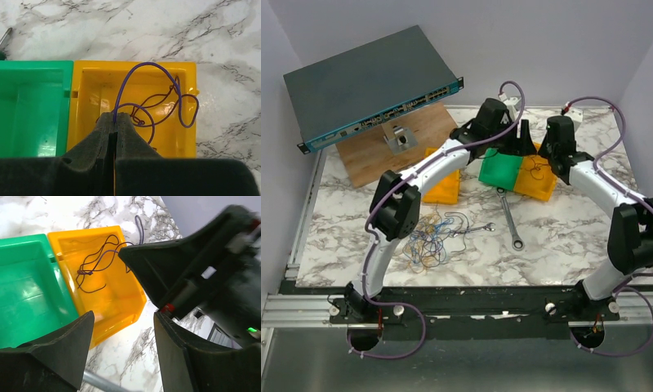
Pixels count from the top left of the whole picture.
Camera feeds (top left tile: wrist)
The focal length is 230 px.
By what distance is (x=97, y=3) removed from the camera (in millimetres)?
316

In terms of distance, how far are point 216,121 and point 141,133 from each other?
0.302 feet

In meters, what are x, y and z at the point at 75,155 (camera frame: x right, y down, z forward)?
(-0.019, 0.020, 0.079)

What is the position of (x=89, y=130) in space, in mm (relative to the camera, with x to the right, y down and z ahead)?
(-46, 36, 249)

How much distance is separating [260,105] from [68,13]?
28.4 centimetres

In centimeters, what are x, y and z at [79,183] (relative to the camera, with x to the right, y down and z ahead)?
(-1.0, 1.7, 4.6)

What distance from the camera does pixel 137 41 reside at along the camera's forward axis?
0.987 ft

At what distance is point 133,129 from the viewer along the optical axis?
11.0 cm

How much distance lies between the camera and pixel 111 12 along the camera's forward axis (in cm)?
31.1

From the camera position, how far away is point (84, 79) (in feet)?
0.742

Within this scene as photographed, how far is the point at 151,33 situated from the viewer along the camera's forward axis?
0.300 metres

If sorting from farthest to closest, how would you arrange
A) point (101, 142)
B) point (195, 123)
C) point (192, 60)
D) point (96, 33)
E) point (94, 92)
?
point (96, 33) > point (192, 60) > point (94, 92) > point (195, 123) > point (101, 142)

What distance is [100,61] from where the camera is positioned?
220 millimetres

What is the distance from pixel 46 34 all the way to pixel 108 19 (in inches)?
3.72

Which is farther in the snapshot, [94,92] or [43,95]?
[43,95]

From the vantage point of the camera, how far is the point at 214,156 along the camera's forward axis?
27.1cm

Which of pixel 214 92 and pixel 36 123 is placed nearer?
pixel 214 92

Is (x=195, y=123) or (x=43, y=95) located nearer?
(x=195, y=123)

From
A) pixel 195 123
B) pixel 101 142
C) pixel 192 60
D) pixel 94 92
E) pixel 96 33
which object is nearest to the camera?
pixel 101 142

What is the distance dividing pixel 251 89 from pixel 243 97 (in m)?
0.014

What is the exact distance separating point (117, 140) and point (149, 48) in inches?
8.64

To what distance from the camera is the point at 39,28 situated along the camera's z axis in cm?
32.4

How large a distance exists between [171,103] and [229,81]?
77 mm
